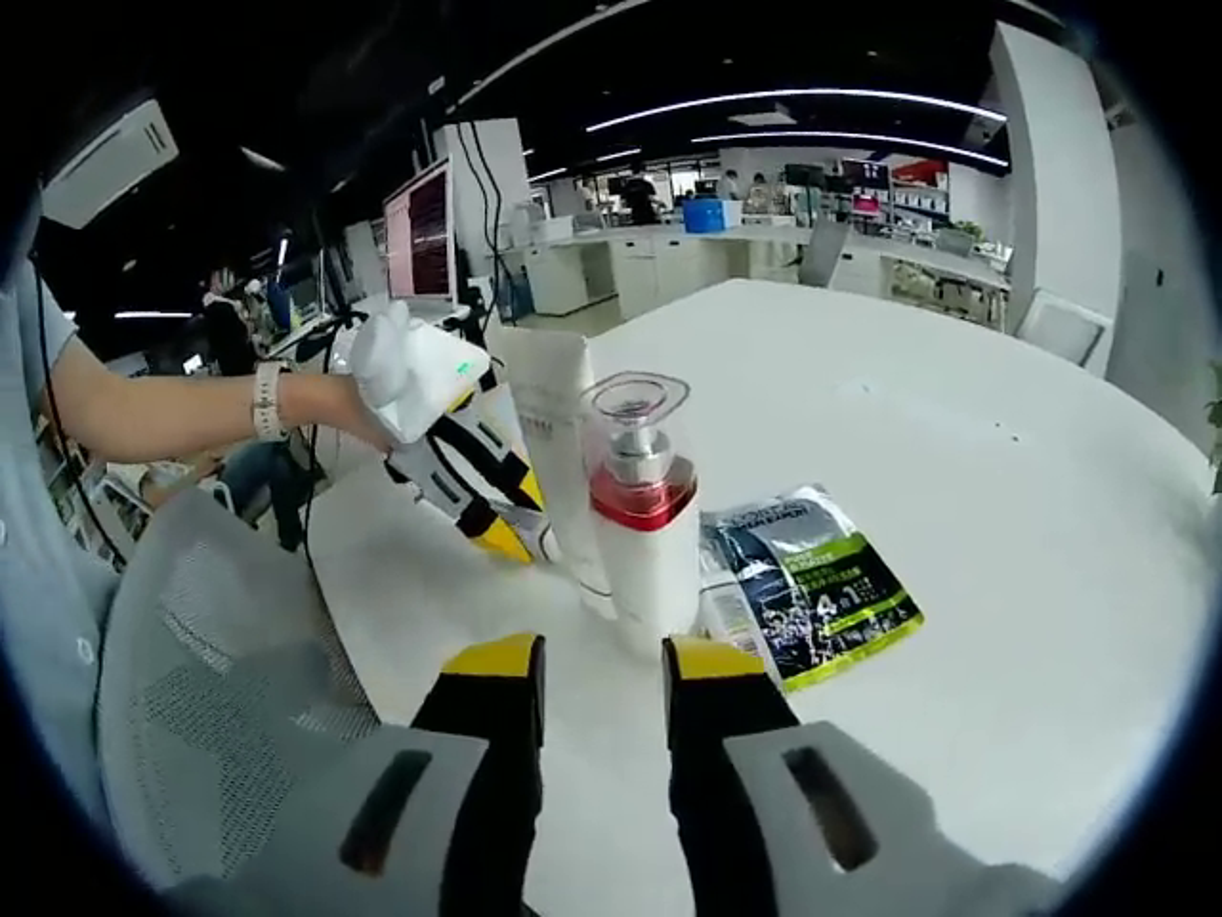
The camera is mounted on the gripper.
What's the range from the camera to the bottle at 642,482?
151 mm
Is the bottle at 642,482 small enough across to fit a 70 mm opening?
yes
